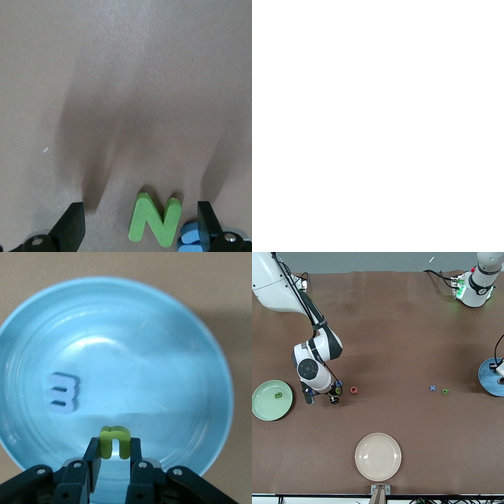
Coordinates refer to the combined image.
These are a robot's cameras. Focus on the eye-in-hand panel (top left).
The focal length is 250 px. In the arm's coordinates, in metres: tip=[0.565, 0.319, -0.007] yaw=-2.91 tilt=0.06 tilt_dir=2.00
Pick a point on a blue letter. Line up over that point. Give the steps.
Blue letter: at (190, 245)
Spot straight below the gripper: (140, 209)
Gap right in the image ≈ 0.033 m
Gap up in the image ≈ -0.021 m
Image right, in the arm's axes = (cos(yaw), sin(yaw)) = (cos(-2.91), sin(-2.91)) = (-0.973, -0.230)
Image up, in the arm's axes = (-sin(yaw), cos(yaw)) = (0.230, -0.973)
Move = gap right * image right + gap up * image up = 0.033 * (-0.973, -0.230) + (-0.021) * (0.230, -0.973) = (-0.037, 0.013) m
Goal = tip + move = (0.565, 0.319) + (-0.037, 0.013) = (0.528, 0.332) m
Distance to move = sqrt((-0.037)^2 + 0.013^2) = 0.039 m
Lined up to begin with (within 0.02 m)? 0.039 >= 0.02, so no
